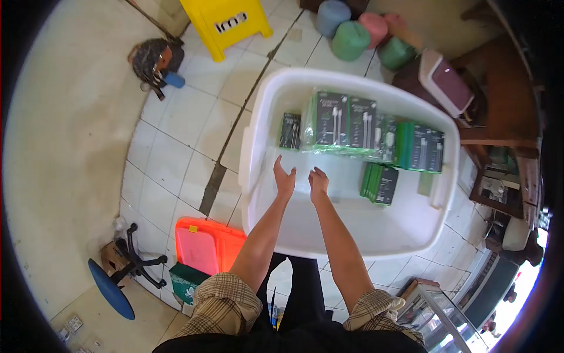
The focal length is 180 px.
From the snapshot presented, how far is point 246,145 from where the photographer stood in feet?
1.450

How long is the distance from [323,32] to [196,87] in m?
0.753

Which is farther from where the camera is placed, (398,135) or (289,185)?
(398,135)

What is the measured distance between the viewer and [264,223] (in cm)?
34.6

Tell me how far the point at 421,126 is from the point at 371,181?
329mm

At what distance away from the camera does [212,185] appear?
88.2cm

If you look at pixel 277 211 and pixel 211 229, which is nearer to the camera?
pixel 277 211

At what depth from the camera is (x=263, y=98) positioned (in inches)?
17.04

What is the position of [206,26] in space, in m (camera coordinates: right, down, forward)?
(-0.314, -0.609, 0.540)

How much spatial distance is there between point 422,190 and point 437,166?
5.43 inches

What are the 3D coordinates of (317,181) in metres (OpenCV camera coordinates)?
(0.105, 0.032, 0.507)

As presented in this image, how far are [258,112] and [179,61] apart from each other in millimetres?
804

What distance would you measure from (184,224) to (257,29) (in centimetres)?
112.4

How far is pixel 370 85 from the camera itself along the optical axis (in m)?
0.482

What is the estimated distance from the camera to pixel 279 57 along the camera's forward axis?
804 mm

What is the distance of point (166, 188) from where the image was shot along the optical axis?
34.80 inches

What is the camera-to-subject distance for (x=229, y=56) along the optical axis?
801 millimetres

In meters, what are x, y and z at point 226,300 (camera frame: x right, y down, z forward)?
(-0.074, 0.179, 0.192)

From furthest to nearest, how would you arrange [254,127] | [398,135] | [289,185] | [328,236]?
[398,135], [289,185], [254,127], [328,236]

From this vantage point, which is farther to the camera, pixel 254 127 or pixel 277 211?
pixel 254 127

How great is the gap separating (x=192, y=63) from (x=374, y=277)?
1.753 meters

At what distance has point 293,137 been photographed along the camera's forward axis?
76.2cm

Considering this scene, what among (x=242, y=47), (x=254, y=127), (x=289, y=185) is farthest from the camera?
(x=242, y=47)
